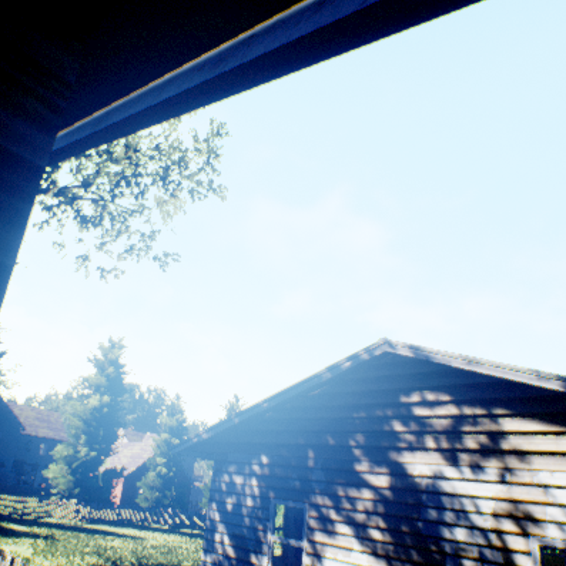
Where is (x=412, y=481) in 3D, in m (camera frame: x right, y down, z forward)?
(2.28, 3.59, 8.38)

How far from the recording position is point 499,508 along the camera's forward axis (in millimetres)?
7443

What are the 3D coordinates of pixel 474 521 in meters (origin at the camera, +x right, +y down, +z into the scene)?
(3.01, 3.85, 7.57)

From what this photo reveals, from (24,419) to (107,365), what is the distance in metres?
36.0

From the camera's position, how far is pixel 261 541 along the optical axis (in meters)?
9.75

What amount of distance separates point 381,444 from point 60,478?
94.3ft

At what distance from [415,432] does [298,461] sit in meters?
2.71

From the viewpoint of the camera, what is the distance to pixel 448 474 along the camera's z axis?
8.08m

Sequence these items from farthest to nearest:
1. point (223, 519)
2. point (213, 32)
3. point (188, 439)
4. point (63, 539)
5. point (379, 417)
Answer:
point (63, 539) > point (188, 439) > point (223, 519) > point (379, 417) > point (213, 32)

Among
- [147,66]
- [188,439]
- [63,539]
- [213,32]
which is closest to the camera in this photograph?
[213,32]

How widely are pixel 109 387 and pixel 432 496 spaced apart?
101 ft

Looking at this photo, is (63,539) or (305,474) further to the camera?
(63,539)

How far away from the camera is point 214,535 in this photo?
34.8 ft

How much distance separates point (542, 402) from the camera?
25.3ft

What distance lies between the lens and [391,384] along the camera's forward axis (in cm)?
940

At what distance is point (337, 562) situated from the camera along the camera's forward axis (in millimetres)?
8576

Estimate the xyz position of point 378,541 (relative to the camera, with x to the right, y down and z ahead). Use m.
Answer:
(1.70, 4.72, 8.30)

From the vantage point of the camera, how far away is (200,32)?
1.58 m

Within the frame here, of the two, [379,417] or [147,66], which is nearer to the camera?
[147,66]

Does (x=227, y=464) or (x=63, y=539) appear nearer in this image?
(x=227, y=464)

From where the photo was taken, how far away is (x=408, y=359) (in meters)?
9.39

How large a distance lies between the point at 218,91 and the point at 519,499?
26.0ft

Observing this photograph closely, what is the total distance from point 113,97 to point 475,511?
26.6 ft
